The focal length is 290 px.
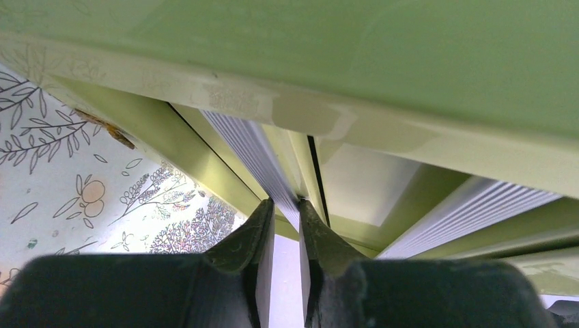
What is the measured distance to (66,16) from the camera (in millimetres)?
60

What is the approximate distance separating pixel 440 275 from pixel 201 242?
0.677 ft

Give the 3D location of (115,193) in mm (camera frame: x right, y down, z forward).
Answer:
(-78, 12, 130)

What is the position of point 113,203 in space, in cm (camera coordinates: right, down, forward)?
(-7.9, 1.6, 13.1)

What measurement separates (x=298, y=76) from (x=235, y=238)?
0.194 ft

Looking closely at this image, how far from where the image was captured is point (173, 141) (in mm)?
136

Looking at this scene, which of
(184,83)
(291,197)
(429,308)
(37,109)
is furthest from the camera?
(291,197)

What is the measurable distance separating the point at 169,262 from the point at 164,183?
138 mm

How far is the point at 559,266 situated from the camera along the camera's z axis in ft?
0.25

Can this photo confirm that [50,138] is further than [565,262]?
Yes

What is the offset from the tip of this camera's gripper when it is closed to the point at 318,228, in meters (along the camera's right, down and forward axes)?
(0.012, 0.002, -0.050)

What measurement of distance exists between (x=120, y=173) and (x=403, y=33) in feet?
0.42

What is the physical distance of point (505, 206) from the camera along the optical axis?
0.224 feet

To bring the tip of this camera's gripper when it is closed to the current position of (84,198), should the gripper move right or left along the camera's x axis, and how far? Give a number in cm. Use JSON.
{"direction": "left", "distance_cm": 8.1}

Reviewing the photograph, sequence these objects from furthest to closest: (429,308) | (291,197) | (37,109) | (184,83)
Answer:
(291,197) > (37,109) > (184,83) > (429,308)

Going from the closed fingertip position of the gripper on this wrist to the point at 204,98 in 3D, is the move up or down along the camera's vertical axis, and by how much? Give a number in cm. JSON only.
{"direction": "up", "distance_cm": 3.3}

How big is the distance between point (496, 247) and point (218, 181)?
0.14m

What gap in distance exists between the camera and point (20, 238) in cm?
9.8

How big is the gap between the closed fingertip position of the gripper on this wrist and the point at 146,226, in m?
0.08

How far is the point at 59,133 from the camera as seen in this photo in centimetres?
10.1

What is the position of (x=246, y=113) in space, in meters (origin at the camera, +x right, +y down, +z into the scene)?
(-0.009, -0.011, 0.061)

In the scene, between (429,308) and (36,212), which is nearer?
(429,308)

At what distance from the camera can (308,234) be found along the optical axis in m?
0.09

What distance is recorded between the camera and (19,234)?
97mm

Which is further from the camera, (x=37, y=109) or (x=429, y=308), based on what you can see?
(x=37, y=109)

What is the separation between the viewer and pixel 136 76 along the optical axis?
63 mm

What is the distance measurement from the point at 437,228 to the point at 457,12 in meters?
0.07
